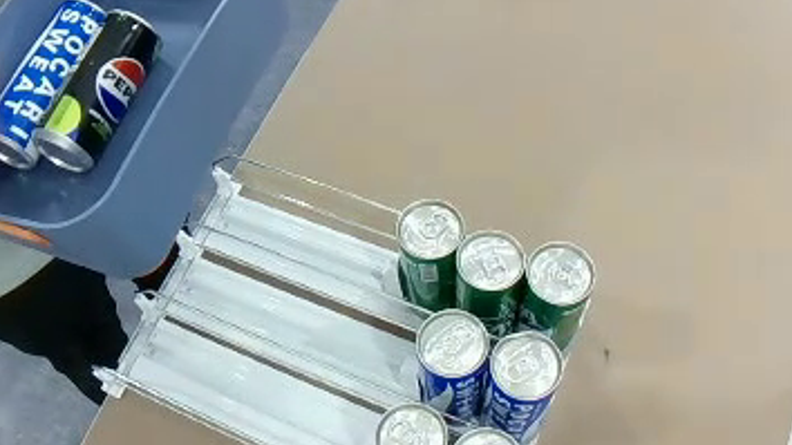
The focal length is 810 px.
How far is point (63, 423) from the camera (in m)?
1.65
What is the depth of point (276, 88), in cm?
203.0
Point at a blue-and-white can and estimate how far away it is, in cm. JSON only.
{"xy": [453, 341], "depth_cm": 56.9}
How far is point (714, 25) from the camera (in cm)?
85.5
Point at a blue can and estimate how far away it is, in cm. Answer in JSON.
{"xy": [21, 110], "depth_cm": 54.0}
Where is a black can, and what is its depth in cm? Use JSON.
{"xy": [110, 77], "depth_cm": 56.1}
